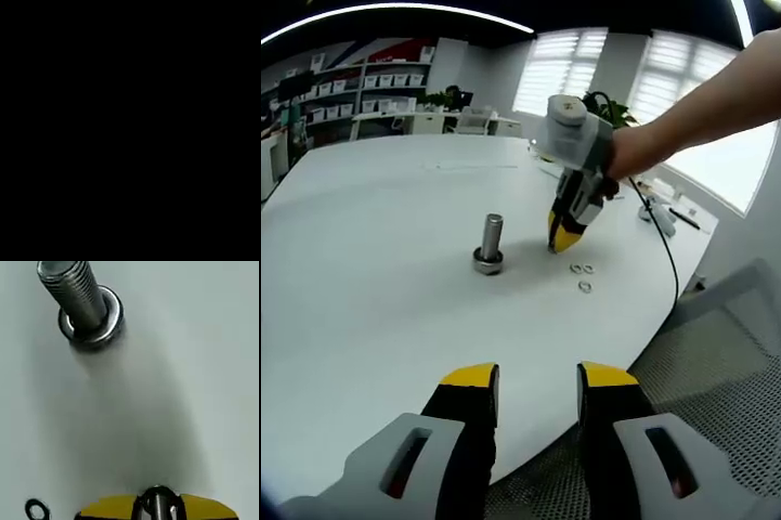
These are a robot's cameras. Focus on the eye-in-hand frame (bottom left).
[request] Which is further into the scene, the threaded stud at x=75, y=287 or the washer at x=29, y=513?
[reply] washer
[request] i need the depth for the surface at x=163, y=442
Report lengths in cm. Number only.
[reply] 12.8
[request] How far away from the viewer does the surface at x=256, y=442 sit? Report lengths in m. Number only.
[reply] 0.123
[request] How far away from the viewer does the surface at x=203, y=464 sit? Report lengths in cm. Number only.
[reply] 12.5
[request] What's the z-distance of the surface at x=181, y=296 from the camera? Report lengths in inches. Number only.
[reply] 5.3
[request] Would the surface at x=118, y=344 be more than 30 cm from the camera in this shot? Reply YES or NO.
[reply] NO
